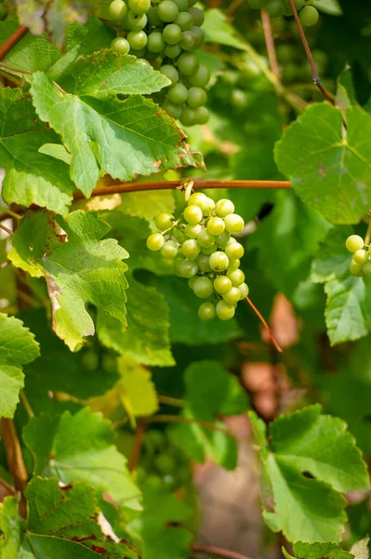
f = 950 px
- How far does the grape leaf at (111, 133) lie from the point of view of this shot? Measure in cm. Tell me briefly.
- It's 71.2 cm away.
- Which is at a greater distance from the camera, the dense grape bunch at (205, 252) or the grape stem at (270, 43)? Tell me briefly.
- It would be the grape stem.
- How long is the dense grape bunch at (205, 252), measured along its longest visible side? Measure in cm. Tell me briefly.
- 9.3 cm or so.
